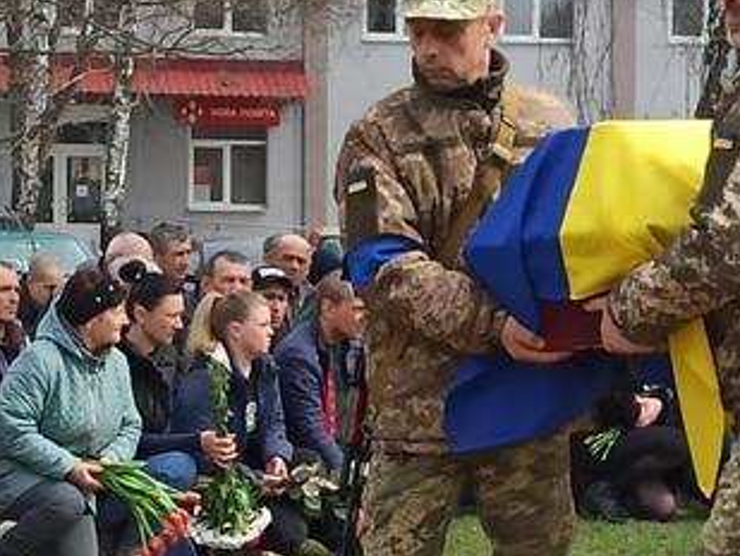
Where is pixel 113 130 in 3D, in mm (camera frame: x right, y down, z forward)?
(-3838, -2207, 42360)

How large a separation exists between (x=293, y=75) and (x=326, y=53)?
732 millimetres

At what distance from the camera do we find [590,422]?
271 inches

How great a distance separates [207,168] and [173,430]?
38250mm

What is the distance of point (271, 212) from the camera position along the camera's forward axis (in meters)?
51.3

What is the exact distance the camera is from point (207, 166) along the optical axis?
170 ft

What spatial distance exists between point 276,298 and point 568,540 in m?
8.17

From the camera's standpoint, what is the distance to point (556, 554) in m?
6.92

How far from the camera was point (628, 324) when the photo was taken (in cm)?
607

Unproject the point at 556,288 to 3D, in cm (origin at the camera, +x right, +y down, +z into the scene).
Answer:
(43, 2, 638)

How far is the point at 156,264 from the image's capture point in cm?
1759

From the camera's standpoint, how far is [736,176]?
5.96 metres

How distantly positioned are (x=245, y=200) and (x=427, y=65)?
148ft

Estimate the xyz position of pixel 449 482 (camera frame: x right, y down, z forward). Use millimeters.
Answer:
(193, 501, 6828)

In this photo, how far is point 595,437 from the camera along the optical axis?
14546 mm

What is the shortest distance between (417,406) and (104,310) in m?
6.11

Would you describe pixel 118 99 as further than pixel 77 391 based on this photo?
Yes

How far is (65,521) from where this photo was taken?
41.0ft

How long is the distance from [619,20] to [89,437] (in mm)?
36427
